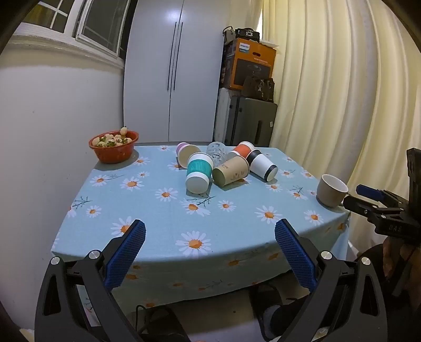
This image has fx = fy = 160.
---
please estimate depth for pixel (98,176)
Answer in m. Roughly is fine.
0.40

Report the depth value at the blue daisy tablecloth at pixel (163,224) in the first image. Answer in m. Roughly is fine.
0.30

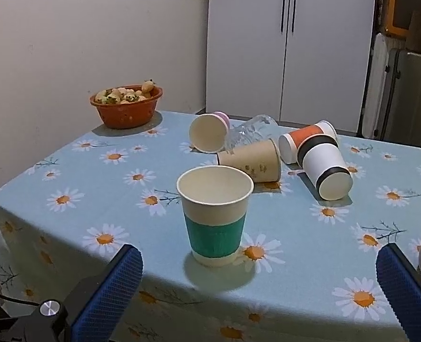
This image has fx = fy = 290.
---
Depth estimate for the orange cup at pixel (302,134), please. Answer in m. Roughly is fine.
0.49

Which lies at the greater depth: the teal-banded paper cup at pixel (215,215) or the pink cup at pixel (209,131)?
pink cup

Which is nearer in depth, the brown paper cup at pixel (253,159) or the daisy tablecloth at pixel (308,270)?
daisy tablecloth

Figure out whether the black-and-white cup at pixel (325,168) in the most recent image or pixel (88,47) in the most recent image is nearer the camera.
black-and-white cup at pixel (325,168) in the most recent image

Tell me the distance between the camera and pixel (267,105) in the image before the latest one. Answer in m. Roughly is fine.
1.28

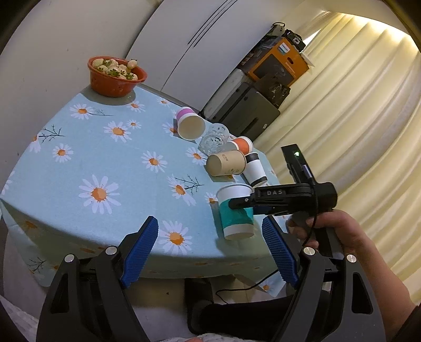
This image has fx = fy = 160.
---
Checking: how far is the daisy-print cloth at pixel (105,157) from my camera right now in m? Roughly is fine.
0.24

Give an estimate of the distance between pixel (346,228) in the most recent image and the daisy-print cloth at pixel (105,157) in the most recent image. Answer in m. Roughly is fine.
0.40

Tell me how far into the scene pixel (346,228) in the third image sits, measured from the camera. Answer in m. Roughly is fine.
0.16

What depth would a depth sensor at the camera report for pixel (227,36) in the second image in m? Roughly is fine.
1.71

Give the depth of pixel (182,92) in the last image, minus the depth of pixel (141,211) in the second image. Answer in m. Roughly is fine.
1.13

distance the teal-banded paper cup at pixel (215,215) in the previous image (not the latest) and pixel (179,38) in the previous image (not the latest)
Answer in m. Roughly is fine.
1.48

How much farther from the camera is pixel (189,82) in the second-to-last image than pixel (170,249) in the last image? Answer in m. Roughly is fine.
1.52

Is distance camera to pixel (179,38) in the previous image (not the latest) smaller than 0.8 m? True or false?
false

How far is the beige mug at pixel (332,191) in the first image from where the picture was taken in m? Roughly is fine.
0.36

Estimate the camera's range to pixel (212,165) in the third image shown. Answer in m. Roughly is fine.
0.39

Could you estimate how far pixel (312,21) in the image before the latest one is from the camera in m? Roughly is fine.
1.47

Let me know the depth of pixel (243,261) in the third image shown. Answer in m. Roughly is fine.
0.32

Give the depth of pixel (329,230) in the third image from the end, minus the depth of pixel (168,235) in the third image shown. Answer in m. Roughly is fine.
0.13

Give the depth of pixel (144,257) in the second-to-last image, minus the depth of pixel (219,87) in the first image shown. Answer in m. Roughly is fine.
-1.29

